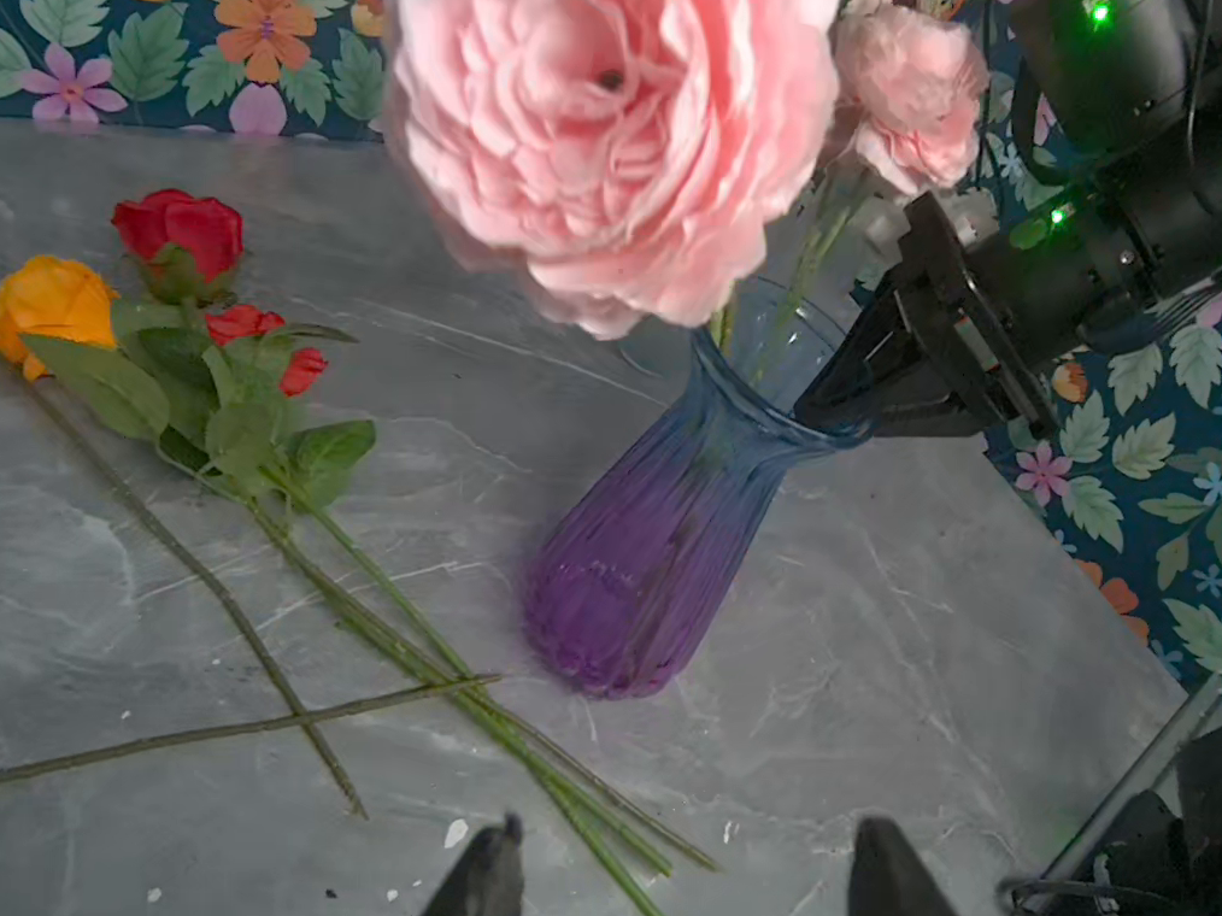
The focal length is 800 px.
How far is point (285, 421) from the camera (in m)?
0.462
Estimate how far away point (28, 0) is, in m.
0.526
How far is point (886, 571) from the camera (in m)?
0.643
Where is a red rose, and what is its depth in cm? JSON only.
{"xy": [180, 221], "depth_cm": 43.7}
